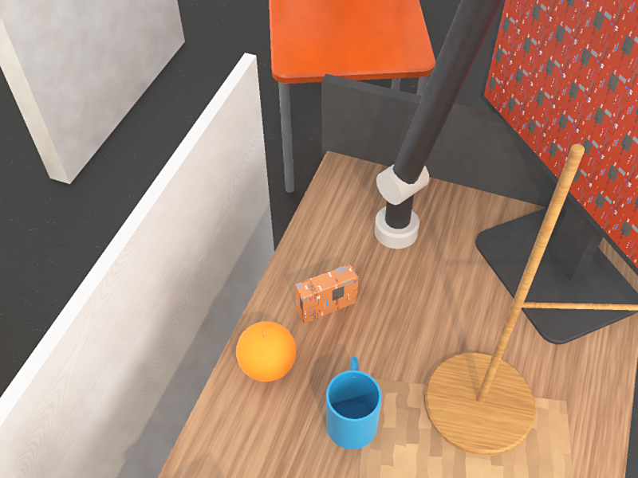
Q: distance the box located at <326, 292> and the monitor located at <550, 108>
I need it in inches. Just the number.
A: 15.5
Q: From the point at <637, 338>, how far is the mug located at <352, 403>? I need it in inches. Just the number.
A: 16.6
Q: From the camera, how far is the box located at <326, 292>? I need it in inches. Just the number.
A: 38.9
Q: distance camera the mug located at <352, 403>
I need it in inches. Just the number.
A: 37.0
